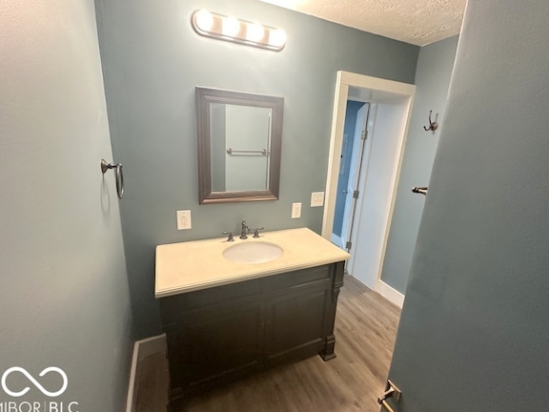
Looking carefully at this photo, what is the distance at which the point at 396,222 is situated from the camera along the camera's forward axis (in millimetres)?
2242

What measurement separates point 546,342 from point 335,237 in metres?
3.34

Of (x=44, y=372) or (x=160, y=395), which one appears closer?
(x=44, y=372)

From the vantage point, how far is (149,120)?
132 cm

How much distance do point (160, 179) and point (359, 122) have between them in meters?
2.19

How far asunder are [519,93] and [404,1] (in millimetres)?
1337

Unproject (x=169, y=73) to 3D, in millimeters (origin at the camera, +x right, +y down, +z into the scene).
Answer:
(-585, -730, 1304)

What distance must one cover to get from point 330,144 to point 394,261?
52.9 inches

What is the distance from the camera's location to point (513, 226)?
0.43m

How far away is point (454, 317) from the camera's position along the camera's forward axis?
540 millimetres

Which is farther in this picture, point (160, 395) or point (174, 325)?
point (160, 395)

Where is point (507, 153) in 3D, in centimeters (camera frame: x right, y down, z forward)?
(42, -10, 44)

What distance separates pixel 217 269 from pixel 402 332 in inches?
35.3

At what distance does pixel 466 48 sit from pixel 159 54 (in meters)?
1.36

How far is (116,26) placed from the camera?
1164mm

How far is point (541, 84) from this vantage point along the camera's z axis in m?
0.39

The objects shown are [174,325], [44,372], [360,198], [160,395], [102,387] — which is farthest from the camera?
[360,198]

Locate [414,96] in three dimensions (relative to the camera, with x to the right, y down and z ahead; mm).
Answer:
(1165, -912, 1999)

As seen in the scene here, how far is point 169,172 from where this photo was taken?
4.69ft

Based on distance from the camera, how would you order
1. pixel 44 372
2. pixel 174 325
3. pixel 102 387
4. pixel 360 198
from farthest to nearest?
1. pixel 360 198
2. pixel 174 325
3. pixel 102 387
4. pixel 44 372

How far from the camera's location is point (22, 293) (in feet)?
1.47

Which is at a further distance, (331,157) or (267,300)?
(331,157)

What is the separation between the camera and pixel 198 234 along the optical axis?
1599 millimetres
